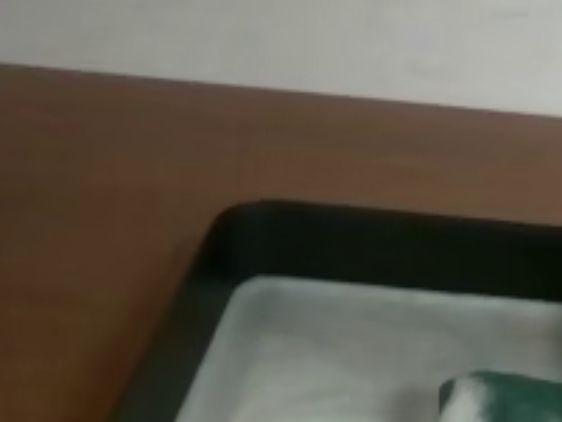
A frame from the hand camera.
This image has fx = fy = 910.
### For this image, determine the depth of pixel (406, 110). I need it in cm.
61.1

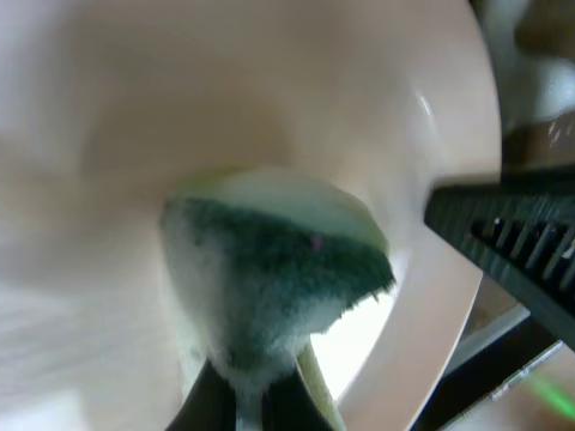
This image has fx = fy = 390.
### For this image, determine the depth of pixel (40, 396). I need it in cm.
9.8

